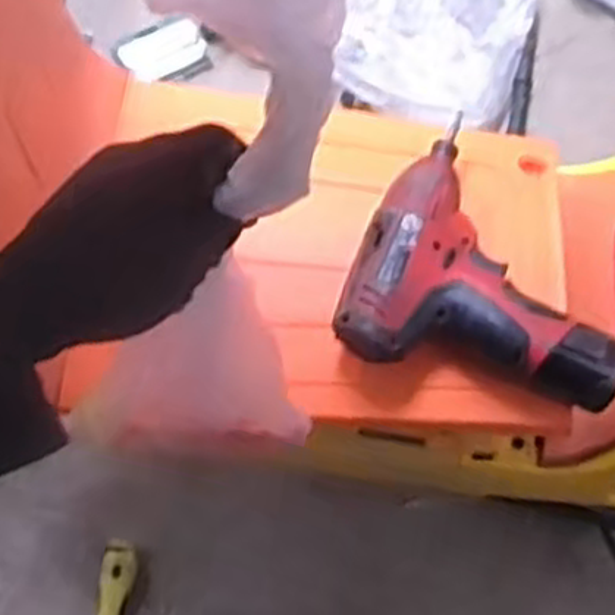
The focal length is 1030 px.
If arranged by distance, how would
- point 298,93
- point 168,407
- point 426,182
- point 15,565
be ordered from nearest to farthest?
point 298,93 < point 168,407 < point 426,182 < point 15,565

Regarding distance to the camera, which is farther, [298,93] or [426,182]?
[426,182]

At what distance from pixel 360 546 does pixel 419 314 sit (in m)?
0.305

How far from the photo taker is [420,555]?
35.02 inches

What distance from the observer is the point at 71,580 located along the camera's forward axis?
85.4cm

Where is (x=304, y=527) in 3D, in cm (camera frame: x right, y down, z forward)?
(-0.5, 18.0, 88.7)

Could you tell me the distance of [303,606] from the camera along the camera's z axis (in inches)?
34.10

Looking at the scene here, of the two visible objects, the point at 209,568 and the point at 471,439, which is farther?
the point at 209,568

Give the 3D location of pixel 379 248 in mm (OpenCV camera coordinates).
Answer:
(45, -38, 669)

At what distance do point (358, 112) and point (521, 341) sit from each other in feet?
1.522

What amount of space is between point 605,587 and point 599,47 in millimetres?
549

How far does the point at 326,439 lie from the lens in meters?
0.726

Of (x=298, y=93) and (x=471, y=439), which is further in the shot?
(x=471, y=439)

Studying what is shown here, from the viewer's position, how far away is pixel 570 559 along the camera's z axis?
0.899 m

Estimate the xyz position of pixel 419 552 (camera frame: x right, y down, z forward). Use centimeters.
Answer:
(8.9, 19.8, 89.1)

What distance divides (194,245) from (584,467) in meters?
0.411

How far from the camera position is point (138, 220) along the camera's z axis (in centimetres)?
43.6

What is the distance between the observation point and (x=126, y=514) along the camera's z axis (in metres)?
0.872

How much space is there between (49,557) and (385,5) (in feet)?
2.149

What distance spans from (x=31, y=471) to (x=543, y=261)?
45.0 centimetres

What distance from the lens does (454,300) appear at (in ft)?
2.148

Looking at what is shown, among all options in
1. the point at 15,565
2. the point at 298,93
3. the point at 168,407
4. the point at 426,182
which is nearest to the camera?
the point at 298,93

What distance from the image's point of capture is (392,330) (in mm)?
650
